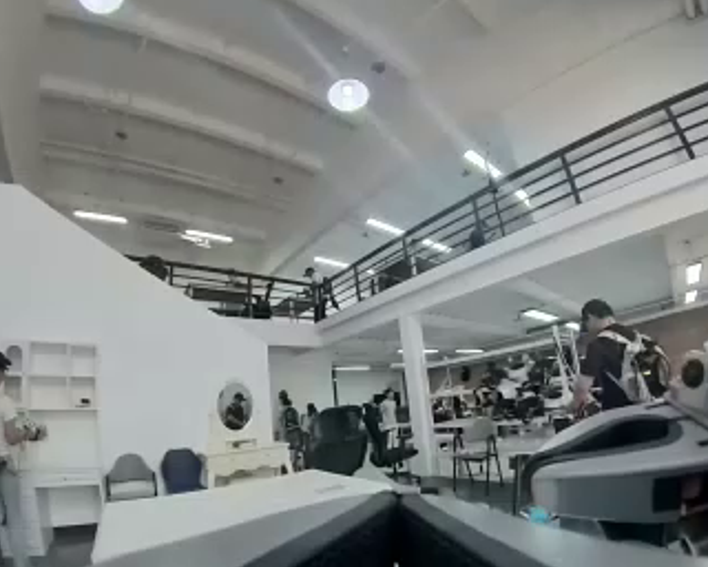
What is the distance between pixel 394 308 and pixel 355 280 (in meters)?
1.14

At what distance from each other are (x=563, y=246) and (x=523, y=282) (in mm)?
818

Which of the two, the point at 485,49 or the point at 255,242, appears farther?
the point at 255,242

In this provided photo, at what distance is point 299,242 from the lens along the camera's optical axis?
6.99 meters

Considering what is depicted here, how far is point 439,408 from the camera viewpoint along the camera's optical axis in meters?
4.36

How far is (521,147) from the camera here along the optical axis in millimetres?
3876

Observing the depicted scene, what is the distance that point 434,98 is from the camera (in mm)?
4583

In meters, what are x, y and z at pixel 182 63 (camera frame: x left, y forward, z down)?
(2.431, 4.177, -3.145)

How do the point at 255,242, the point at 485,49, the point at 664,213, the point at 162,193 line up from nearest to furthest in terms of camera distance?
1. the point at 664,213
2. the point at 485,49
3. the point at 162,193
4. the point at 255,242

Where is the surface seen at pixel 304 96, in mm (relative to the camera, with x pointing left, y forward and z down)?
(768, 4781, -2800)

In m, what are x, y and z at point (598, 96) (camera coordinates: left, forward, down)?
(-2.759, 3.130, -2.303)

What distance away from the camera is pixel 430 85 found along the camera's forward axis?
4429mm

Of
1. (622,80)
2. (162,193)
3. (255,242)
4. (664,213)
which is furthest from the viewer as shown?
(255,242)

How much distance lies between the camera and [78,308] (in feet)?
9.60

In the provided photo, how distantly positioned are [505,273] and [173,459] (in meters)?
4.14

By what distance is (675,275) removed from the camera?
3397 mm

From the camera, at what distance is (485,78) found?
4.18m

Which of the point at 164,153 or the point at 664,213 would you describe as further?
the point at 164,153

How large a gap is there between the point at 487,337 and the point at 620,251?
261.5cm

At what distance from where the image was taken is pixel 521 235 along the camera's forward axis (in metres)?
3.39

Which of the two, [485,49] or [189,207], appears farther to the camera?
[189,207]

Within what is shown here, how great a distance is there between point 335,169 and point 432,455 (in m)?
4.91

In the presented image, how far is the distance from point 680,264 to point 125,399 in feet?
21.78
